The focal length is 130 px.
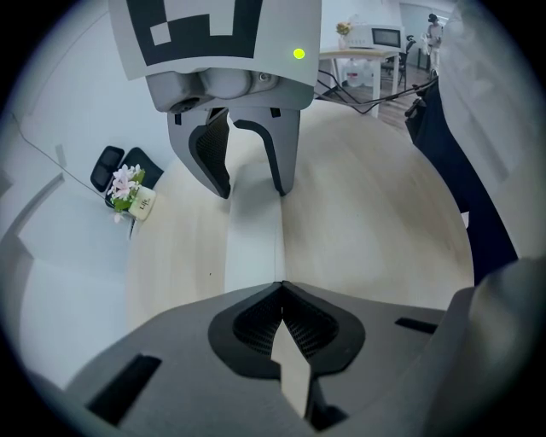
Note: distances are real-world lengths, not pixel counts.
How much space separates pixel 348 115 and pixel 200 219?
32.8 cm

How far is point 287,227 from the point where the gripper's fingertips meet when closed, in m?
0.054

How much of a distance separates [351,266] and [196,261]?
207 mm

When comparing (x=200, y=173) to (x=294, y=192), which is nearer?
(x=200, y=173)

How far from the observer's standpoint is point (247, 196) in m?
0.149

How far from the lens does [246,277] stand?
124 millimetres

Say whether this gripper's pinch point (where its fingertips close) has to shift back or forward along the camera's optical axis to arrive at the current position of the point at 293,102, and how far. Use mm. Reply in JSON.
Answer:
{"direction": "back", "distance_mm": 45}

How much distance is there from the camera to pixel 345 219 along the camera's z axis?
12.0 cm

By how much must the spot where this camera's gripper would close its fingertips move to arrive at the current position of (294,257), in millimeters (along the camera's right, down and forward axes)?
(10, -15, 15)

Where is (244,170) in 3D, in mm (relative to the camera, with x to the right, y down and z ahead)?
(-44, -66, 168)

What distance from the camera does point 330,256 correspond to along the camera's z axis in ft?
0.369

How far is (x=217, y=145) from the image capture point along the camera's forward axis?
12.1cm

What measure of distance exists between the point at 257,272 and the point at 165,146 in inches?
51.90

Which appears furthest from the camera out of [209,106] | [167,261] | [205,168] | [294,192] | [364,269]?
[167,261]

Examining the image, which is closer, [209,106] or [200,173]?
[209,106]

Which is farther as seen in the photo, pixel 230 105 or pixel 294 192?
pixel 294 192

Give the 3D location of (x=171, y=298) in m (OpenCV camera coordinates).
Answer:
(-0.190, 0.145, 0.173)

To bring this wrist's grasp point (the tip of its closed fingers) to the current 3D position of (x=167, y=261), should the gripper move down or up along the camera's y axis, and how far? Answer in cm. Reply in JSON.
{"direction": "down", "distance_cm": 3.5}

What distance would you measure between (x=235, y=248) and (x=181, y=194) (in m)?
0.275

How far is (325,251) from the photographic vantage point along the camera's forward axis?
11.6 centimetres

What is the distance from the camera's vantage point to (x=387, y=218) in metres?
0.103

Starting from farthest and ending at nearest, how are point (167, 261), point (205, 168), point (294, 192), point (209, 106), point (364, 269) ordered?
point (167, 261)
point (294, 192)
point (205, 168)
point (364, 269)
point (209, 106)

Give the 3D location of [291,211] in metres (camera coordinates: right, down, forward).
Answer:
(0.017, -0.008, 0.147)

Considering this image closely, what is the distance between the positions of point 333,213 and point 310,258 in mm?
52

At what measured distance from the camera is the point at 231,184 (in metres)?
0.210

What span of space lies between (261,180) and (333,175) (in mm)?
88

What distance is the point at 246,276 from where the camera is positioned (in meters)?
0.124
